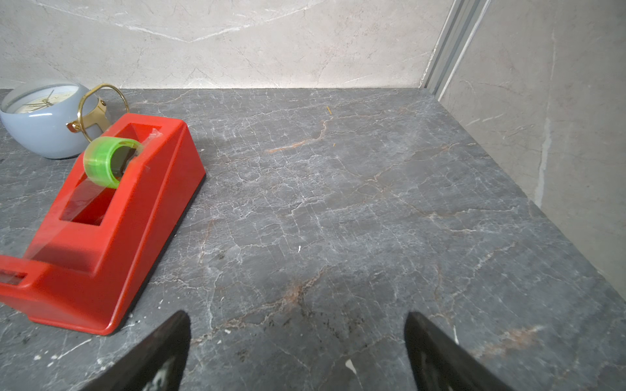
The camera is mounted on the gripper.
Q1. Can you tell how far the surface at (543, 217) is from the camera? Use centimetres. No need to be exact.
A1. approx. 23 centimeters

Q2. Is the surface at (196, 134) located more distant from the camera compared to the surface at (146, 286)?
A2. yes

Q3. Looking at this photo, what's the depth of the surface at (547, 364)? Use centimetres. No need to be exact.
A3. approx. 15 centimeters

